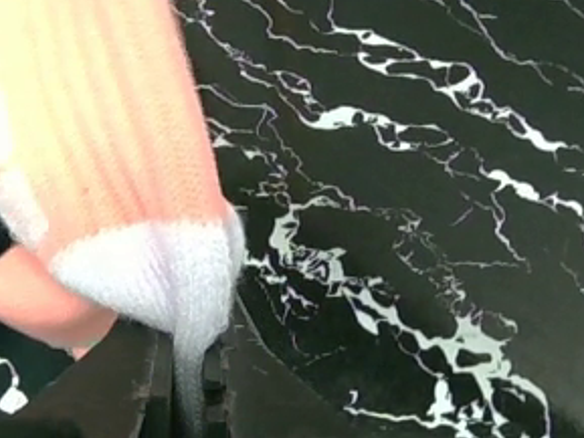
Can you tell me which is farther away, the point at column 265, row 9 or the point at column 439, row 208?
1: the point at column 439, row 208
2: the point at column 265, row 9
2: the point at column 265, row 9
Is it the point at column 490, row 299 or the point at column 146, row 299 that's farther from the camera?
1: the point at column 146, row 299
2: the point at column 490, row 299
2: the point at column 490, row 299
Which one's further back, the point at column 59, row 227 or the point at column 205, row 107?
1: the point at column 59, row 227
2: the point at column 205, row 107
2: the point at column 205, row 107
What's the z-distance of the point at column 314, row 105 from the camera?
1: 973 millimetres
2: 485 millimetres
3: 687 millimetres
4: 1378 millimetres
2: 485 millimetres
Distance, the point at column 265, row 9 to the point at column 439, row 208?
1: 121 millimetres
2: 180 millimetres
2: 180 millimetres
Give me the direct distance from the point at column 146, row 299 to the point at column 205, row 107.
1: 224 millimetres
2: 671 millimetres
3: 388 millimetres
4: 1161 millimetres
3: 388 millimetres
